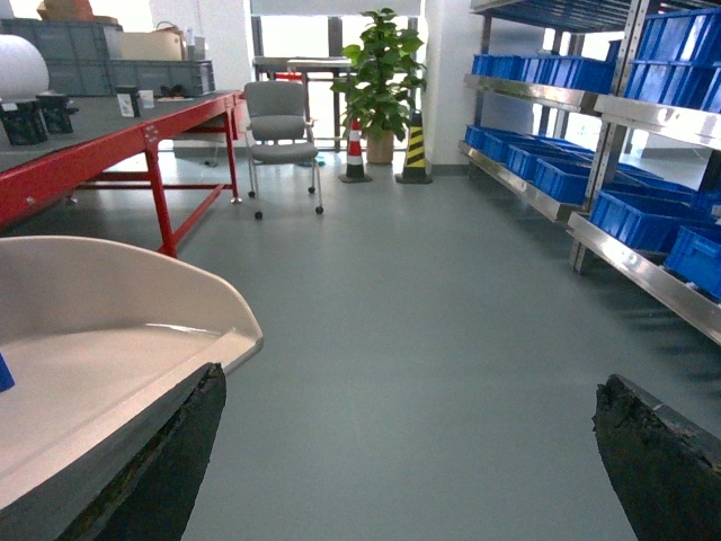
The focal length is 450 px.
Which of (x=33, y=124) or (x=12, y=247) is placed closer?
(x=12, y=247)

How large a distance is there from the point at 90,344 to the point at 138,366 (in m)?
0.042

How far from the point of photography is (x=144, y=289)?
0.898ft

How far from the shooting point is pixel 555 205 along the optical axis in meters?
2.516

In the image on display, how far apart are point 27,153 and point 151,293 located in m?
1.517

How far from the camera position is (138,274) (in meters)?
0.273

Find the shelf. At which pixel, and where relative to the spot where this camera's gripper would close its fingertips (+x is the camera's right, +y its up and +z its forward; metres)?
(617, 258), offset (1.079, 0.116, 1.881)

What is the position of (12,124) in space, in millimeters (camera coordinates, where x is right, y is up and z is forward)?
(-1188, 514, 1471)

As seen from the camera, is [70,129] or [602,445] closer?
[602,445]

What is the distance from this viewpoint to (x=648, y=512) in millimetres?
81

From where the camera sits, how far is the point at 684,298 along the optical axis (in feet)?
5.288

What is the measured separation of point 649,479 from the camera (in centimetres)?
8.1

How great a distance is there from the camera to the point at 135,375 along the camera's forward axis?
0.791ft

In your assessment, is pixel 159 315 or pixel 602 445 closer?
pixel 602 445

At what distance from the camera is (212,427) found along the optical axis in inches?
3.70

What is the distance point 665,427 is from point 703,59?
6.726 ft

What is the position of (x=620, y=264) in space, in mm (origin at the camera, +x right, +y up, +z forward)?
(1086, 68, 1961)

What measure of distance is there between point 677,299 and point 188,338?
184.8cm
